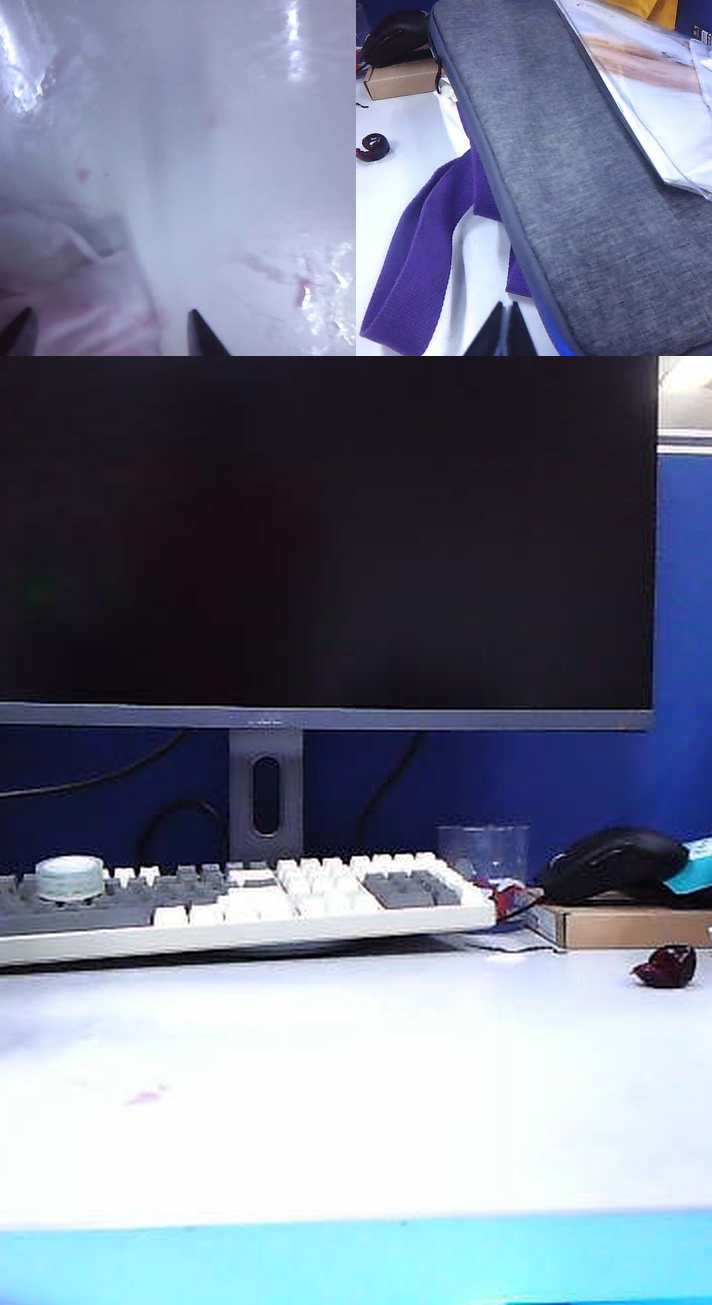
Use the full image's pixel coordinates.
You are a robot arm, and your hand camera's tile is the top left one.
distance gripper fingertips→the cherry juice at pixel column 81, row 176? roughly 63 millimeters
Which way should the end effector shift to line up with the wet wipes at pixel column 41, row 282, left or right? Confirmed: left.
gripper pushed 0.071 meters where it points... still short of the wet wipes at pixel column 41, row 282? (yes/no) No
